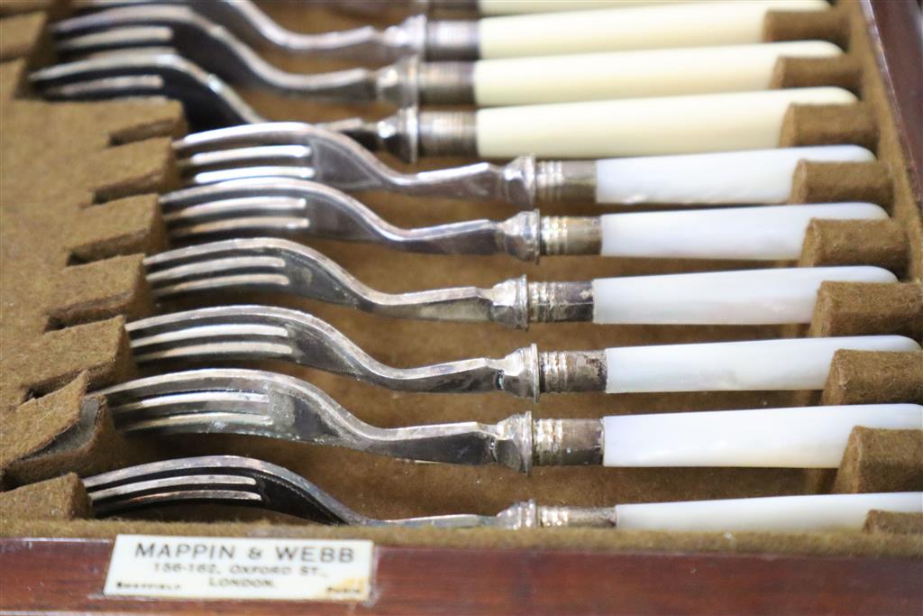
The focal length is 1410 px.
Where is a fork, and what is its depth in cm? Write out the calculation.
Location: (468, 126)
Endpoints: (31, 77), (850, 105)
Apparent size = √((850 − 31)² + (105 − 77)²) = 819 px
Real size ≈ 17.4 cm
Depth = focal length × real size ÷ apparent size = 1410 × 17.4 ÷ 819 = 30.0 cm
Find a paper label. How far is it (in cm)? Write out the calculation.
Location: (240, 568)
Endpoints: (109, 566), (371, 570)
Apparent size = √((371 − 109)² + (570 − 566)²) = 262 px
Real size ≈ 4.4 cm
Depth = focal length × real size ÷ apparent size = 1410 × 4.4 ÷ 262 = 23.7 cm
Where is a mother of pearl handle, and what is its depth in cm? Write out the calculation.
Location: (646, 124)
Endpoints: (477, 136), (854, 100)
Apparent size = √((854 − 477)² + (136 − 100)²) = 379 px
Real size ≈ 7.9 cm
Depth = focal length × real size ÷ apparent size = 1410 × 7.9 ÷ 379 = 29.4 cm
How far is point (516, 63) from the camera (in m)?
0.310
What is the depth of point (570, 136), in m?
0.297
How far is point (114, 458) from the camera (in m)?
0.266
